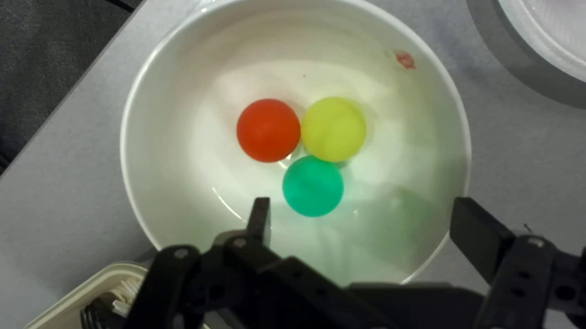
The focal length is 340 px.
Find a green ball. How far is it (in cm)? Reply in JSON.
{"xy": [313, 187], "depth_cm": 21.4}
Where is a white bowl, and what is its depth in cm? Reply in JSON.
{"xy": [462, 123], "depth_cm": 15.4}
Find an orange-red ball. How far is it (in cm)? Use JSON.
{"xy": [268, 130], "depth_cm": 20.2}
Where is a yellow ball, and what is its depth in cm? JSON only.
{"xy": [333, 129], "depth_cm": 20.0}
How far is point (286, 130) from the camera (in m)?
0.204
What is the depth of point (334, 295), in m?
0.083
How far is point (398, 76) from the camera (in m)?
0.180
